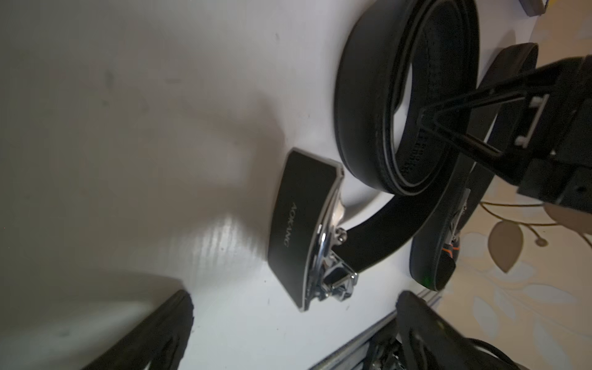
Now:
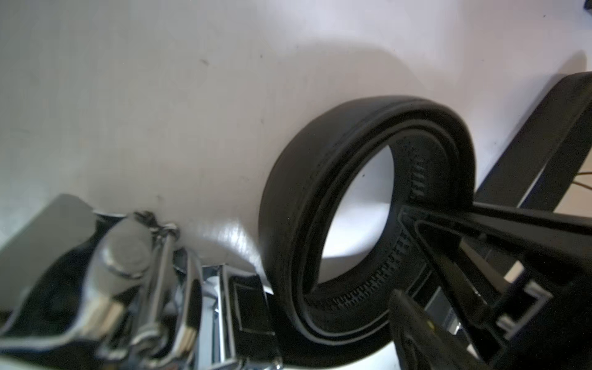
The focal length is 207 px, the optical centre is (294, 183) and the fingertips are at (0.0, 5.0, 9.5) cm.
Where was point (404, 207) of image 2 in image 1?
[423, 110]
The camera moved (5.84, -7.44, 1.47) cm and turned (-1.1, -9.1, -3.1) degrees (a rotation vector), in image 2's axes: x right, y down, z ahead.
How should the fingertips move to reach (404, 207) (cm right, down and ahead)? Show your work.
Match in image 1: (423, 110)
Lens distortion: small
Without the rotation = (423, 110) rotated by (1.1, 9.1, 3.1) degrees = (480, 105)
Shift in y = 105 - 207 = -102 px
Pixels from centre = 105 - 183 = -78 px
Depth = (focal length · move down - pixels from centre · move ahead) / shift = (207 · (-7.44) - (-78) · 1.47) / (-102) = (-1540.08 - (-114.66)) / (-102) = -1425.42 / (-102) = 14.0 cm
Right of the camera = (x - centre x) · depth / focal length = (404 - 294) · 14.0 / 207 = 7.4 cm
Down from the camera = (y - centre y) · depth / focal length = (207 - 183) · 14.0 / 207 = 1.6 cm
From the fingertips = (right, down, depth) - fingertips = (7.4, 1.6, 14.0) - (0.0, 5.0, 9.5) = (7.4, -3.4, 4.5) cm
Between the fingers? no
